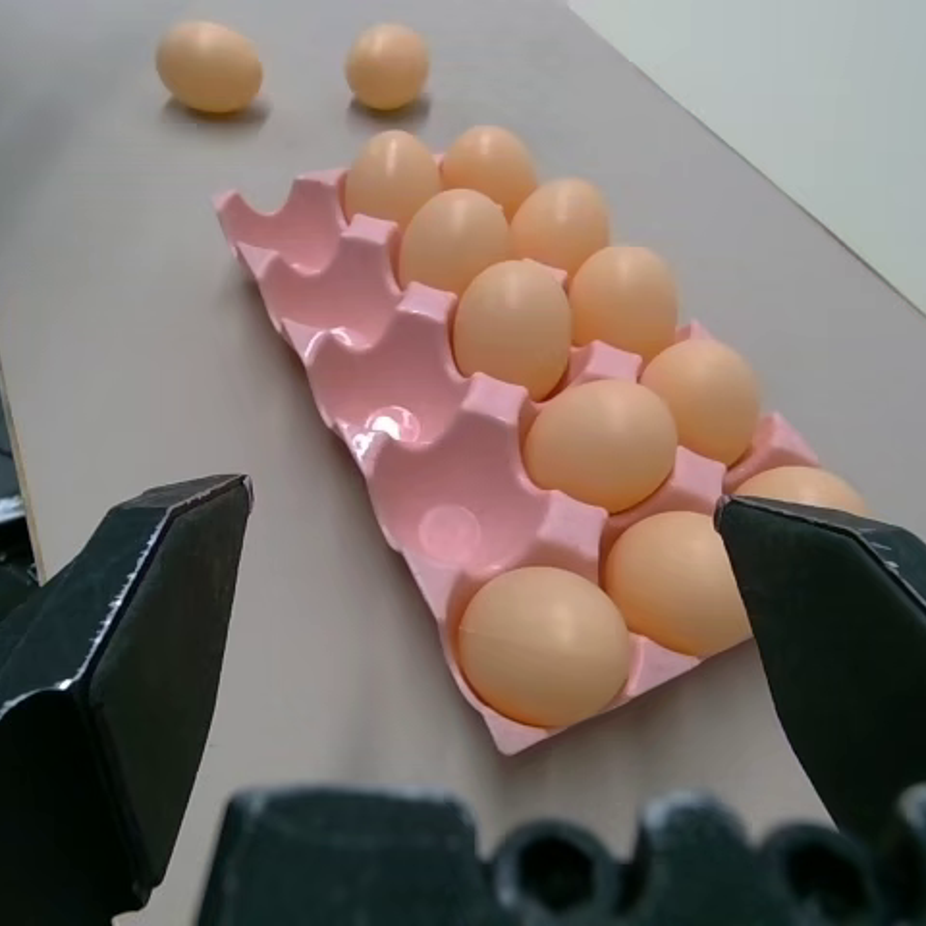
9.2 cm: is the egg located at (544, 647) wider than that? no
